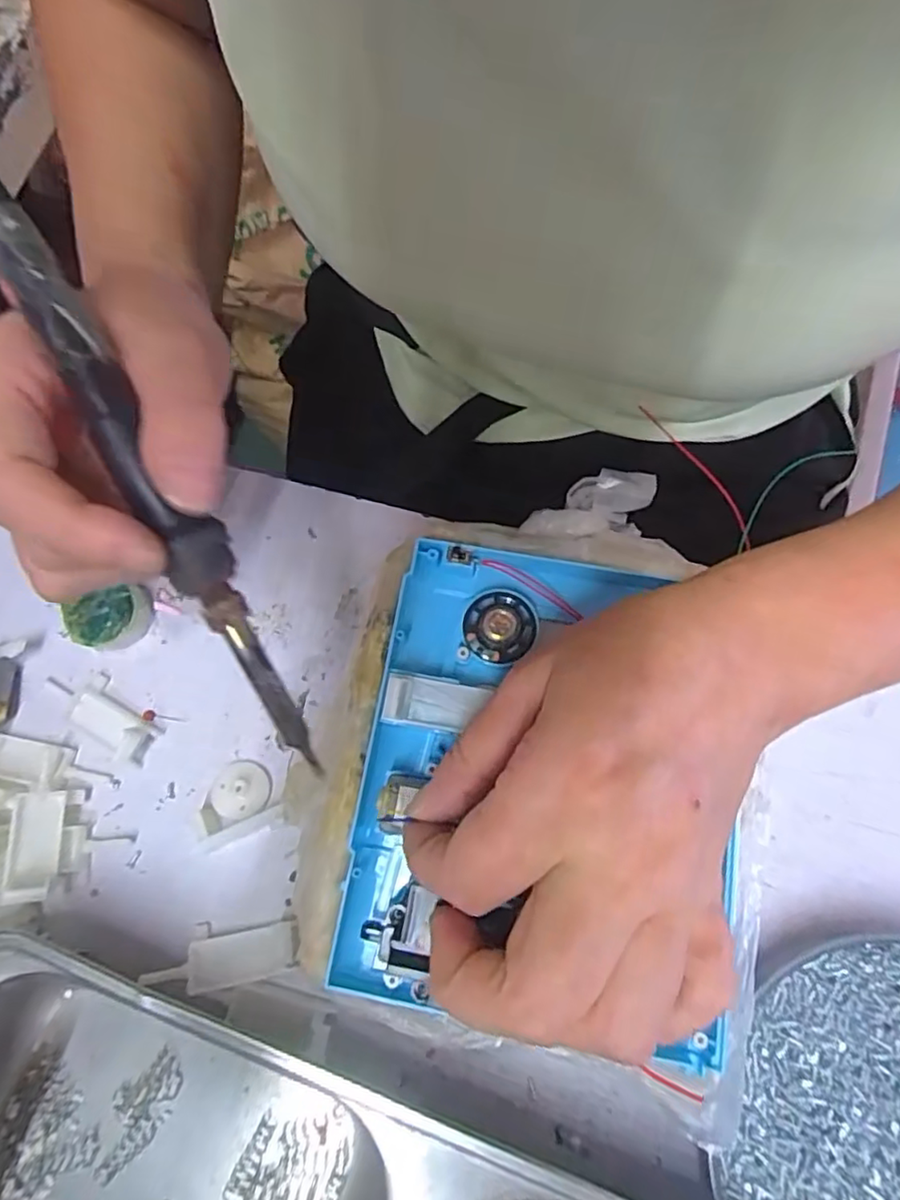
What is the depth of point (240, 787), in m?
0.260
